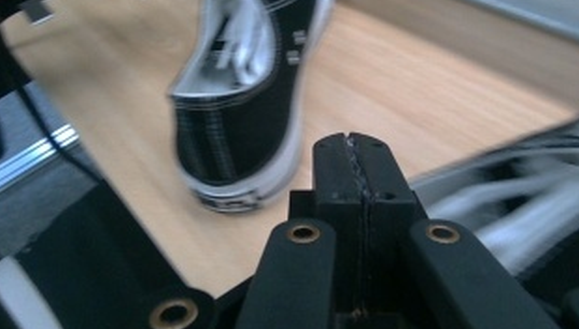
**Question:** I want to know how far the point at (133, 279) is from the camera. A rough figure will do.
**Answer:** About 29 centimetres

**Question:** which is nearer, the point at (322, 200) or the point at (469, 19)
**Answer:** The point at (322, 200)

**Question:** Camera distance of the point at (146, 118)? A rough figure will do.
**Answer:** About 29 centimetres

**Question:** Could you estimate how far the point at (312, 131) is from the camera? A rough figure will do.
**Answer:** About 26 centimetres

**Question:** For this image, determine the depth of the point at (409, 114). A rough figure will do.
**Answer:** About 25 centimetres

